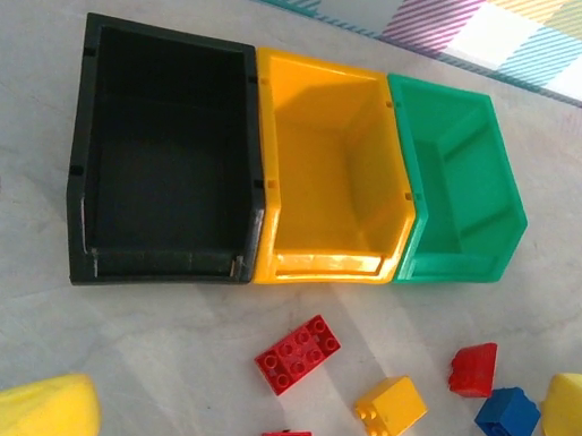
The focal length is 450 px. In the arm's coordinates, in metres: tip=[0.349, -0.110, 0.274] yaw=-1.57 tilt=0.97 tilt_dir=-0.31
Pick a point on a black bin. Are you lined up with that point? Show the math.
Black bin: at (161, 151)
Spot straight below the gripper: (170, 429)
Offset right in the image ≈ -0.036 m
Offset up in the image ≈ 0.213 m
Image right, in the arm's axes = (cos(yaw), sin(yaw)) = (cos(-1.57), sin(-1.57)) = (0.001, -1.000)
Image up, in the arm's axes = (-sin(yaw), cos(yaw)) = (1.000, 0.001)
Move = offset right · image right + offset up · image up = -0.036 · (0.001, -1.000) + 0.213 · (1.000, 0.001) = (0.213, 0.036) m
Target = tip + move = (0.349, -0.110) + (0.213, 0.036) = (0.562, -0.074) m
Length of the move = √(0.213² + 0.036²) = 0.216 m
Lined up (within 0.02 m)? 0.216 ≥ 0.02, so no
